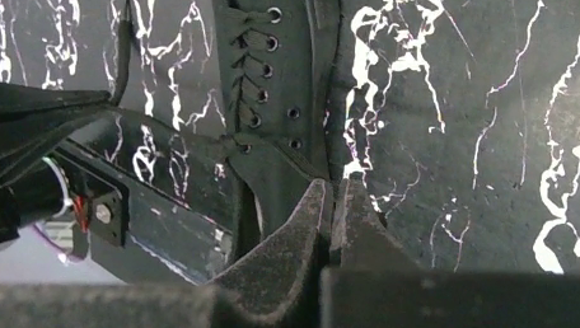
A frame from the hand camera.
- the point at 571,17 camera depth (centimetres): 26.2
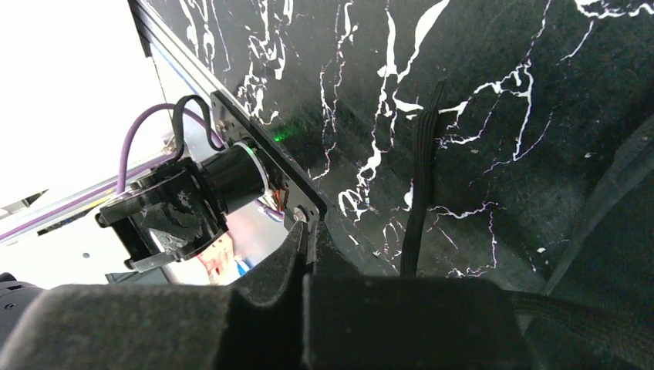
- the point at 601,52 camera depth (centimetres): 10.5
